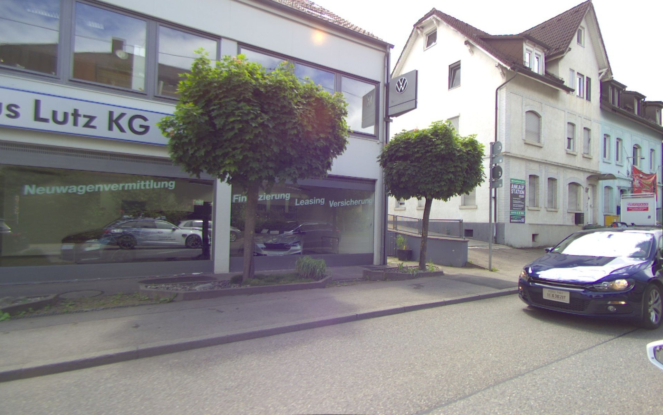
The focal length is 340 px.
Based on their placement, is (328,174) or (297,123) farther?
(328,174)

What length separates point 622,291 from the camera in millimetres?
4968

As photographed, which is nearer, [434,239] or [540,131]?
[434,239]

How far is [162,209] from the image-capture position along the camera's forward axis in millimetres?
22918

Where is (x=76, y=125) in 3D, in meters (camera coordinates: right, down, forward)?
(-5.69, -1.79, 7.51)

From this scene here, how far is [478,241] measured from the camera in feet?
46.9

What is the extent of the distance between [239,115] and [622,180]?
26.3m

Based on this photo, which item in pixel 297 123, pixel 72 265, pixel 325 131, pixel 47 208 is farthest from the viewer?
pixel 47 208

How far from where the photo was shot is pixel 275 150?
629 cm

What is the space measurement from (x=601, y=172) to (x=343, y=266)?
1844cm

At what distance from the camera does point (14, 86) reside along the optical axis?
6.83m

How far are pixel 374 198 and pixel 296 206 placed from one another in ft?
21.4

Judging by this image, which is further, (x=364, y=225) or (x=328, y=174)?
(x=364, y=225)

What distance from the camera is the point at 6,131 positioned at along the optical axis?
7071 mm

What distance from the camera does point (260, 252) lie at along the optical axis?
9860 mm

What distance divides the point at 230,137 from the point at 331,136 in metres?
1.95

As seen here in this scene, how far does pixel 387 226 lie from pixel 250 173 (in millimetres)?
8627

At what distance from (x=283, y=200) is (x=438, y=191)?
360 inches

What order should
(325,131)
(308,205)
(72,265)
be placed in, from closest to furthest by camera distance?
(325,131) < (72,265) < (308,205)

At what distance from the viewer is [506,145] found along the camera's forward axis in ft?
51.7

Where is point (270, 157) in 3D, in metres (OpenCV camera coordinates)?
(-1.16, -0.93, 6.24)

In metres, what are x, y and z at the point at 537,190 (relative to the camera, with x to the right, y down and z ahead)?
(10.29, -0.98, 17.16)

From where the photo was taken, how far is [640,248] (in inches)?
216
